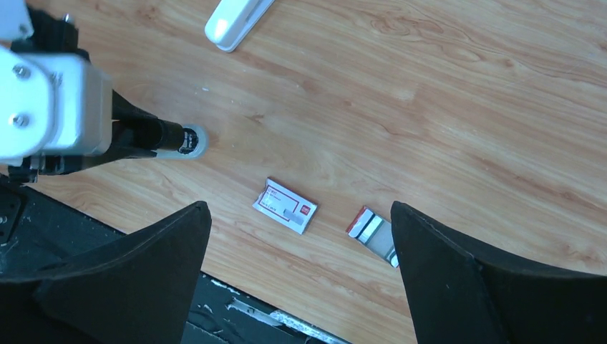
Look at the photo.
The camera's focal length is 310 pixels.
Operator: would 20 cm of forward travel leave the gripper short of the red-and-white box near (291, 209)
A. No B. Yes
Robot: A
